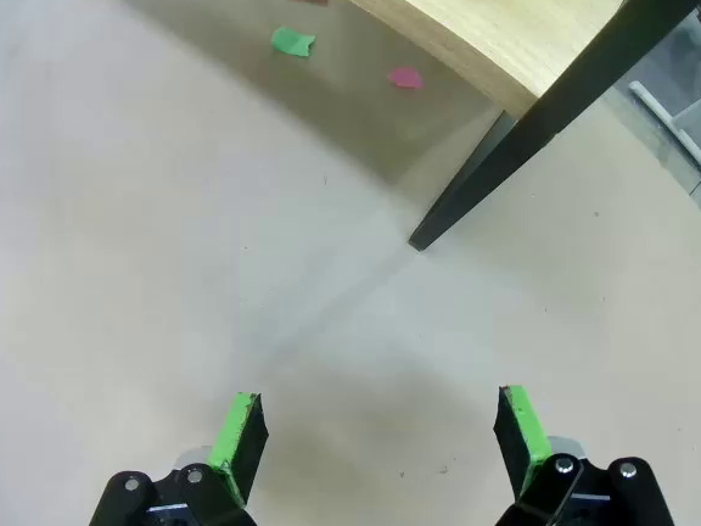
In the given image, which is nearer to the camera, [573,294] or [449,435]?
[449,435]

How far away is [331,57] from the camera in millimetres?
286

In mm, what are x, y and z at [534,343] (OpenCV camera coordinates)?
(120, 53, 266)

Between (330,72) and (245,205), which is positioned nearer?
(245,205)

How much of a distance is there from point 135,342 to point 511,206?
25.5 cm

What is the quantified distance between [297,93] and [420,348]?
7.22 inches

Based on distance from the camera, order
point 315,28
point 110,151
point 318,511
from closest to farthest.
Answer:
1. point 318,511
2. point 110,151
3. point 315,28

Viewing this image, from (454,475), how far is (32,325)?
289 mm

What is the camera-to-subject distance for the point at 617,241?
0.936 ft

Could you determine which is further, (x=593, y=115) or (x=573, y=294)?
(x=593, y=115)

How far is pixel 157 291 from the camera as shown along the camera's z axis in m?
0.247

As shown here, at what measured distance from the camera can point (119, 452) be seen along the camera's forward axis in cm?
22.7

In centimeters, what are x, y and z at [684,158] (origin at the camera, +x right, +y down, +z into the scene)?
(136.1, -42.8, 138.6)

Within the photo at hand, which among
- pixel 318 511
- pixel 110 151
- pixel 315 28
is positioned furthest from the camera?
pixel 315 28

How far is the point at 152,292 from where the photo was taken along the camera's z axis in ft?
0.808

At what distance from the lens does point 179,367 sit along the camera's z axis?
9.48 inches

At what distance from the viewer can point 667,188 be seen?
302 mm

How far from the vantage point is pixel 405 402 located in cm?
25.2

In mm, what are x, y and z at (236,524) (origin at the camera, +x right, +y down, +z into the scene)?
(-24, 56, 80)

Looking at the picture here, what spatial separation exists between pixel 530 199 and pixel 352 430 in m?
0.191

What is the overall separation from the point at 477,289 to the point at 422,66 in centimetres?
16.1

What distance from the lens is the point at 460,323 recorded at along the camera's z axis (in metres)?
0.263

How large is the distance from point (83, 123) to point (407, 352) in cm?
26.9
